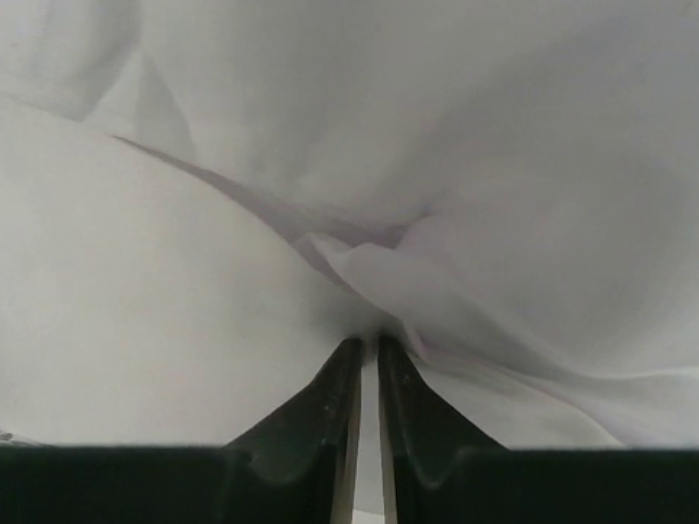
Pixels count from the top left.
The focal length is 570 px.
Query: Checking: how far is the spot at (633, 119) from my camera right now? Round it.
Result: 9 cm
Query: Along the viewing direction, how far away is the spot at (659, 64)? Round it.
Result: 8 cm
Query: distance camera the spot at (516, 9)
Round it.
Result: 8 cm
